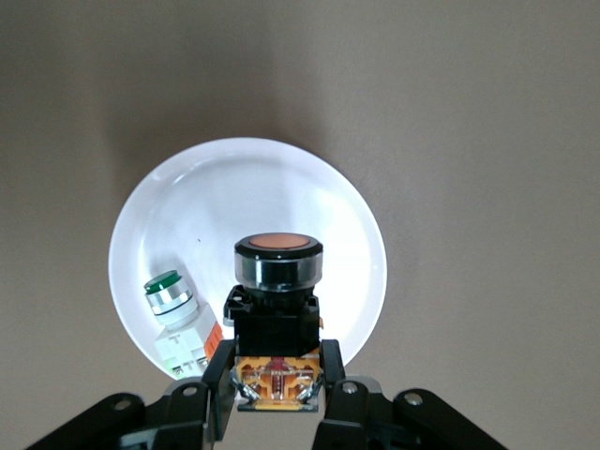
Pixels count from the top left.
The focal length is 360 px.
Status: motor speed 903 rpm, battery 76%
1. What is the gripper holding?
A push button switch
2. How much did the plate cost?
I can't tell the plate's price from the photo.
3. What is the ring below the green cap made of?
It seems to be made of shiny metal.
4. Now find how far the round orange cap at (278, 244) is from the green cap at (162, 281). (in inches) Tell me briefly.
Roughly 4.8 inches in a straight line.
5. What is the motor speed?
903 rpm
